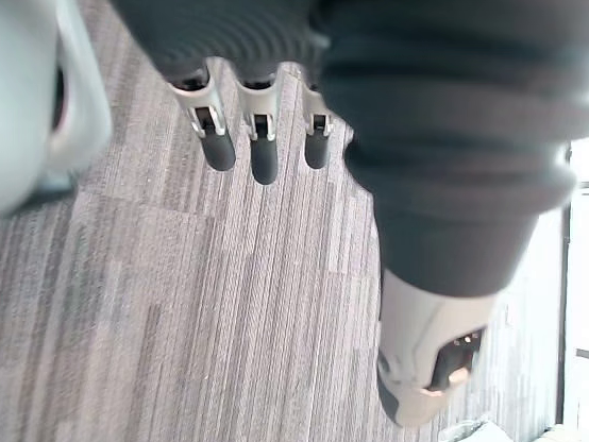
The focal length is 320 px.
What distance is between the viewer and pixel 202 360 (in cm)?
64.8

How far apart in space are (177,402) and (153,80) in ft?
1.947

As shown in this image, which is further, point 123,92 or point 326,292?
point 326,292

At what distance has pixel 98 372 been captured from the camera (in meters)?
0.542

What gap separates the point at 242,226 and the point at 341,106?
2.171 feet

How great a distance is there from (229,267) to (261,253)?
0.082m

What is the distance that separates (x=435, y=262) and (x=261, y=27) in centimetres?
6.2

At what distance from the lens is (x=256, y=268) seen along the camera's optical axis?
0.730 m

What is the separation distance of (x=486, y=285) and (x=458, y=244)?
0.59 inches

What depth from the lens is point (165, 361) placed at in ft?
1.987

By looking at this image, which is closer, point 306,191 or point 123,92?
point 123,92

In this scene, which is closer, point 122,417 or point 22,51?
point 22,51

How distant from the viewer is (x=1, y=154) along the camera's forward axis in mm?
171

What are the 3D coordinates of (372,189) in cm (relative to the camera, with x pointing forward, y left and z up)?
(6.4, -1.6, 0.6)

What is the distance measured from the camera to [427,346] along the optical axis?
0.080m

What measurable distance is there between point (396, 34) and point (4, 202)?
0.226m

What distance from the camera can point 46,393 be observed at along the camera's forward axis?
0.501 m

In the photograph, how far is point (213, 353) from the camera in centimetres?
66.1

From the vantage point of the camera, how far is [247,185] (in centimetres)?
72.0

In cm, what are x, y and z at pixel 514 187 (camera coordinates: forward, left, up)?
(5.7, -4.0, 0.6)

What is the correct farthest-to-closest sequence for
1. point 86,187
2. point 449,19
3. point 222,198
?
point 222,198, point 86,187, point 449,19

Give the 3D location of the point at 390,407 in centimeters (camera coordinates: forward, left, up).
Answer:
(9.7, -3.0, -5.8)

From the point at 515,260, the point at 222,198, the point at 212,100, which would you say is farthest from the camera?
the point at 222,198
